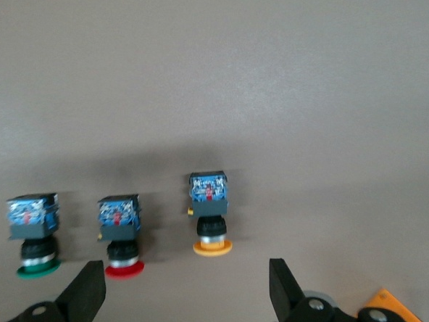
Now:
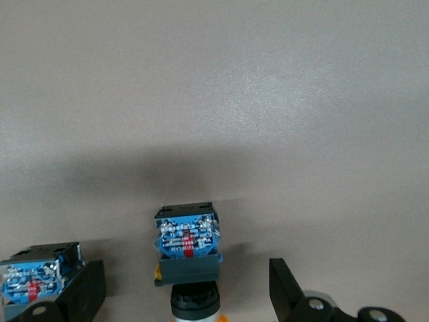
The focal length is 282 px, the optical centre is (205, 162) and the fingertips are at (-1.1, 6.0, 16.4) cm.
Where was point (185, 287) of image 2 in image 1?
[206, 218]
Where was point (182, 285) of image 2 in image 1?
[205, 217]
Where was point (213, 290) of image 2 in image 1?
[222, 221]
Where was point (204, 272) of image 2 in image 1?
[218, 210]
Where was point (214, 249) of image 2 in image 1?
[224, 197]
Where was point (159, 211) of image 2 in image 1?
[191, 174]
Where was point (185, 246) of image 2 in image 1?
[207, 194]
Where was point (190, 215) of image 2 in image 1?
[211, 176]
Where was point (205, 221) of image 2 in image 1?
[219, 180]
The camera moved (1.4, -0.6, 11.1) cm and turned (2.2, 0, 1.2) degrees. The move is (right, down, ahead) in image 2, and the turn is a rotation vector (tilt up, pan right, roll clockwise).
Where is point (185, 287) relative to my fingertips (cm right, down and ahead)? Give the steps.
Same point in image 1: (206, 218)
Lens distortion: small
With the camera's turn undone = (206, 218) rotated by (-2.2, 0, -1.2) degrees = (207, 229)
Parallax in y = 229 - 287 = -58 px
Pixels from centre = 229 - 162 = 67 px
Depth = (focal length * move down - pixels from centre * move ahead) / parallax = (282 * (-0.6) - 67 * 11.1) / (-58) = (-169.2 - 743.7) / (-58) = -912.9 / (-58) = 15.7 cm
Right of the camera = (x - centre x) * depth / focal length = (185 - 205) * 15.7 / 282 = -1.1 cm
Down from the camera = (y - centre y) * depth / focal length = (287 - 162) * 15.7 / 282 = 7.0 cm
From the fingertips = (right, down, depth) - fingertips = (-1.1, 7.0, 15.7) - (-1.1, 6.0, 16.4) = (0.0, 1.0, -0.7) cm
If I closed now, would that point be between the fingertips? yes
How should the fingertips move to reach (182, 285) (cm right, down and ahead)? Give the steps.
Same point in image 1: (205, 217)
Lens distortion: small
With the camera's turn undone = (205, 217) rotated by (-2.2, 0, -1.2) degrees = (206, 228)
Parallax in y = 228 - 285 = -57 px
Pixels from centre = 228 - 162 = 66 px
Depth = (focal length * move down - pixels from centre * move ahead) / parallax = (282 * (-0.6) - 66 * 11.1) / (-57) = (-169.2 - 732.6) / (-57) = -901.8 / (-57) = 15.8 cm
Right of the camera = (x - centre x) * depth / focal length = (182 - 205) * 15.8 / 282 = -1.3 cm
Down from the camera = (y - centre y) * depth / focal length = (285 - 162) * 15.8 / 282 = 6.9 cm
From the fingertips = (right, down, depth) - fingertips = (-1.3, 6.9, 15.8) - (-1.1, 6.0, 16.4) = (-0.2, 0.9, -0.6) cm
If I closed now, would that point be between the fingertips? yes
